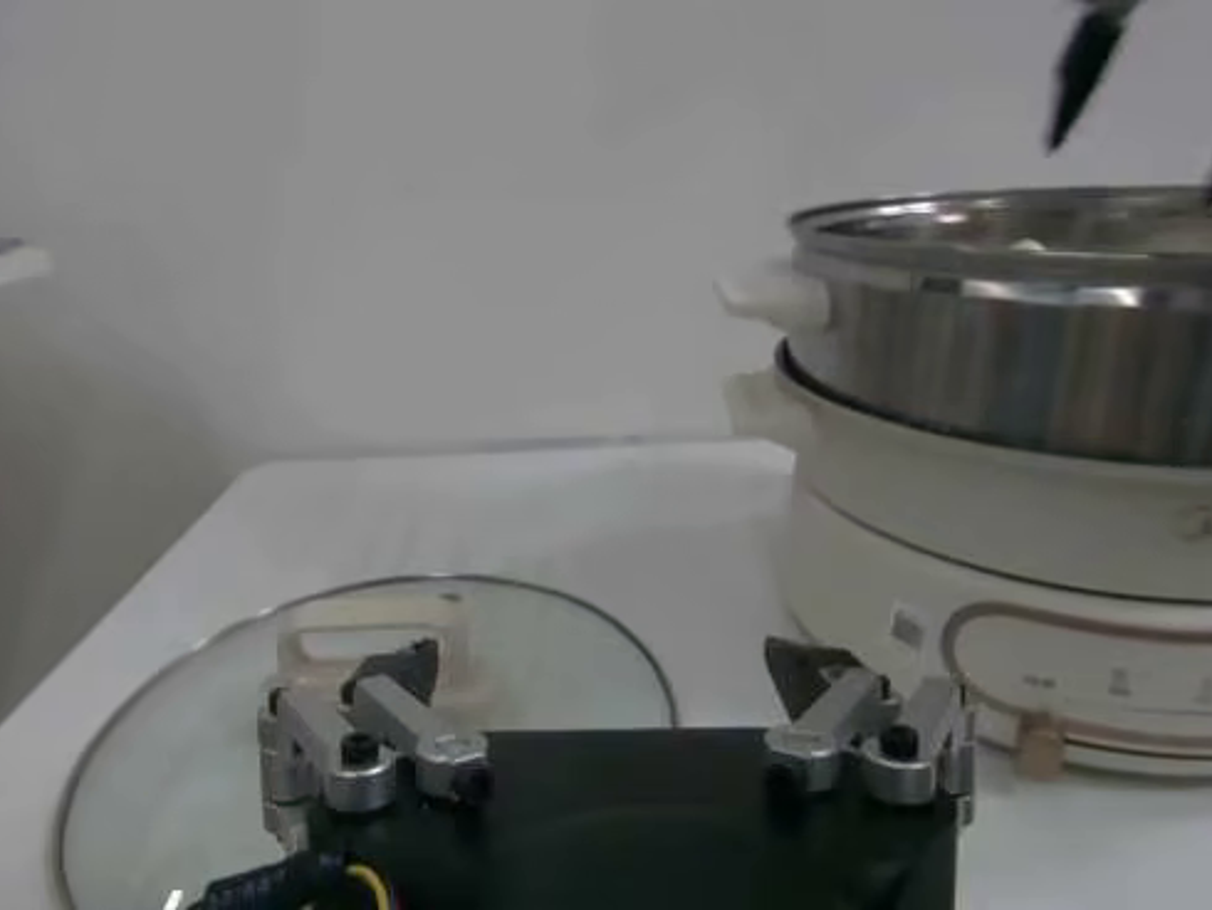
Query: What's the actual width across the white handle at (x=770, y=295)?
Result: 4.9 cm
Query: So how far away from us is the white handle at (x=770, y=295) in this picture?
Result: 37.7 cm
